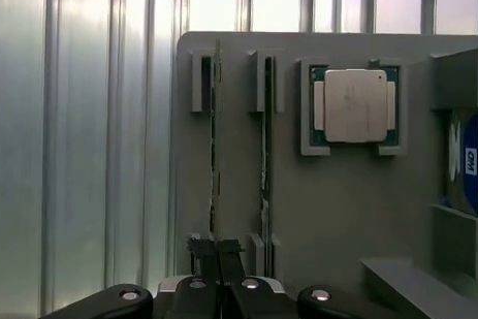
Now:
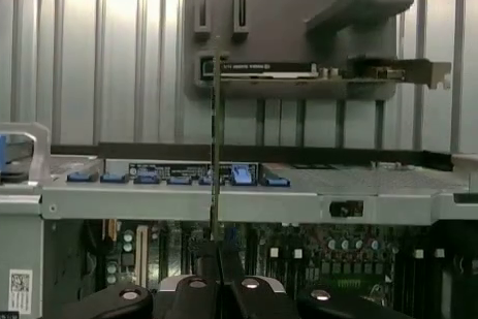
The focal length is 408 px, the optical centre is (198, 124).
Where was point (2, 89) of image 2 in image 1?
out of view
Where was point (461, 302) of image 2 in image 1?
out of view
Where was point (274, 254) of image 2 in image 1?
out of view
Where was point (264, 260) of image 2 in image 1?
out of view
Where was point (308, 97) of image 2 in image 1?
out of view
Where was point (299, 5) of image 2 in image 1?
[354, 238]
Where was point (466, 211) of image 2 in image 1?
out of view
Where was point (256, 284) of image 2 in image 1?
on the gripper
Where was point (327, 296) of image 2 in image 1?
on the gripper
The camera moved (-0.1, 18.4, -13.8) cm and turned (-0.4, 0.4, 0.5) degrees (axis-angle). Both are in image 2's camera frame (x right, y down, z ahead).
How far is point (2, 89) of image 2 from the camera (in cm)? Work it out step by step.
Same point in image 1: out of view, so can't triangulate
Depth ≈ 38.9 cm
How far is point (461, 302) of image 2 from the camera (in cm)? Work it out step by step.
Same point in image 1: out of view, so can't triangulate
Depth ≈ 36.7 cm
